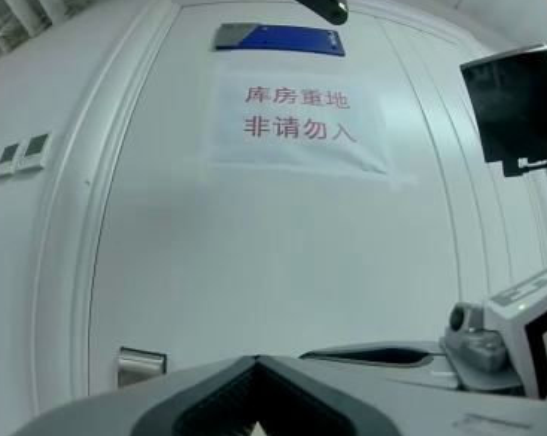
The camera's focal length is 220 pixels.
**Question:** What's the camera-distance offset of point (288,176) beyond point (337,302)?
**Answer:** ~57 millimetres

**Question:** So how far away from us is the lock plate @ (140,365) in this picture?
**Answer:** ~218 millimetres

**Question:** Can you tell how far point (434,125) is from the camera?
**Answer:** ~402 millimetres

**Question:** What is the depth value of point (79,195)?
**Answer:** ~282 millimetres

**Question:** need distance the lock plate @ (140,365) to point (337,302)
**Answer:** ~268 millimetres

**Question:** Check whether point (422,94) lies at a greater depth than point (246,122). True or false?
**Answer:** True

**Question:** How far away from the viewer does point (175,46) sit?
**Answer:** ~445 millimetres

